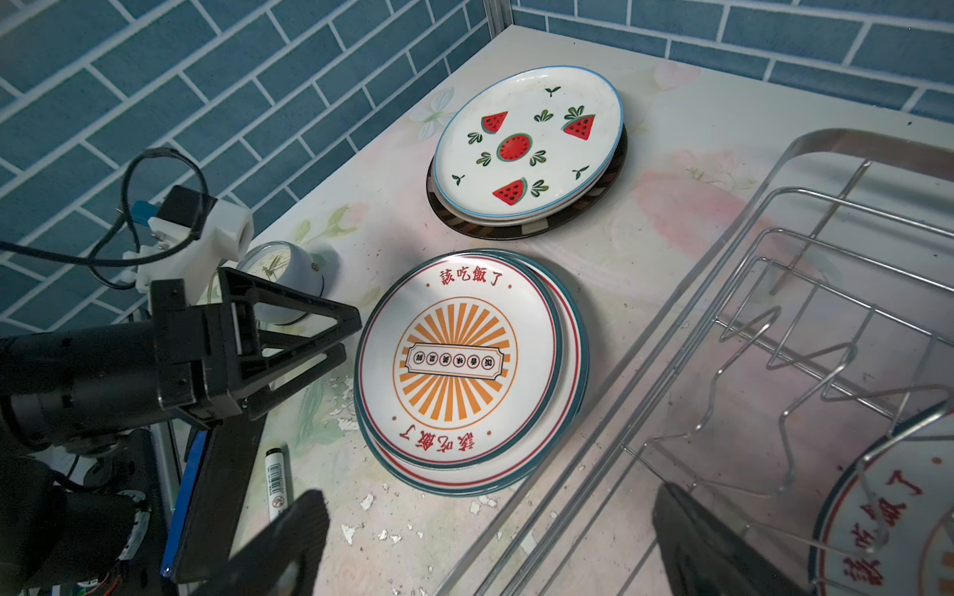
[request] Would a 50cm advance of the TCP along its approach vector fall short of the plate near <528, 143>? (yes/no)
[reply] No.
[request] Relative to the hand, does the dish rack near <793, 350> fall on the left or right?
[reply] Right.
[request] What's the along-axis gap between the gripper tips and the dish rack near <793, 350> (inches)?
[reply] 5.6in.
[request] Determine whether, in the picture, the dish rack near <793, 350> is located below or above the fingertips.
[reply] Above.
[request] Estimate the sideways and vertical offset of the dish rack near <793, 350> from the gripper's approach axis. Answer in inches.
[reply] Right: 8.9in, down: 1.8in.
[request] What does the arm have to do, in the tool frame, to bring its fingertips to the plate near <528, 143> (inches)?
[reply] Right: 2.1in, up: 3.0in, forward: 13.8in.
